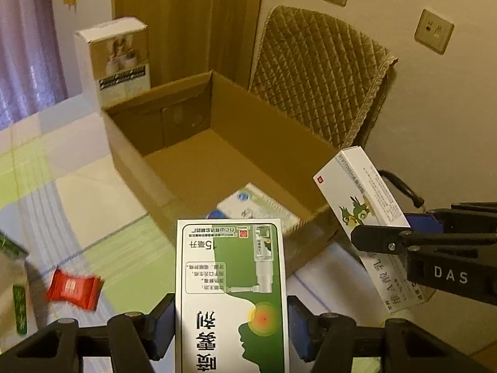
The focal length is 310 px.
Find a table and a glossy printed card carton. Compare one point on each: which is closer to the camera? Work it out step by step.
Table: at (32, 179), depth: about 48.5 cm
Glossy printed card carton: at (231, 294), depth: about 14.5 cm
Depths: 14.5 < 48.5
Closer to the camera: glossy printed card carton
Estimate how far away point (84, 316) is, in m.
0.352
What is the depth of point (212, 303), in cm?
14.3
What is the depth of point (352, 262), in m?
0.436
